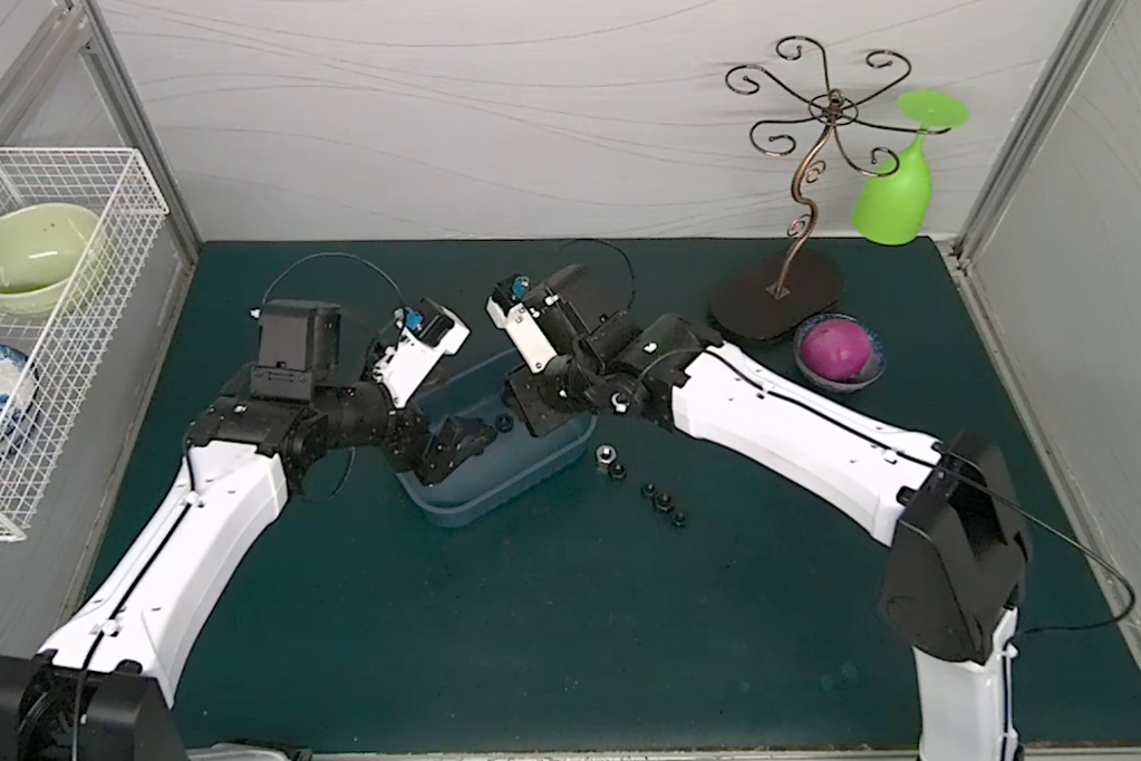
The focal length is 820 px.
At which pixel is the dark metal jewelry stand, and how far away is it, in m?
(764, 306), 1.159 m
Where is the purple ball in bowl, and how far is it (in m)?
(841, 354), 1.022 m
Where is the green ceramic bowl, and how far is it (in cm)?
(22, 260), 72.9 cm
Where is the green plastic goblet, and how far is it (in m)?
(890, 210), 0.973 m
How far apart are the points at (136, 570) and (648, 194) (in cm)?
90.9
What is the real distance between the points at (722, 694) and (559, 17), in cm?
77.5
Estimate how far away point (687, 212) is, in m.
1.204
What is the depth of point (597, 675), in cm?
84.3
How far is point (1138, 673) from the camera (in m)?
0.851
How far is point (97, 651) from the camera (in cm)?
43.0
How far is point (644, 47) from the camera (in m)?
0.998
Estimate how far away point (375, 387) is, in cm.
72.5
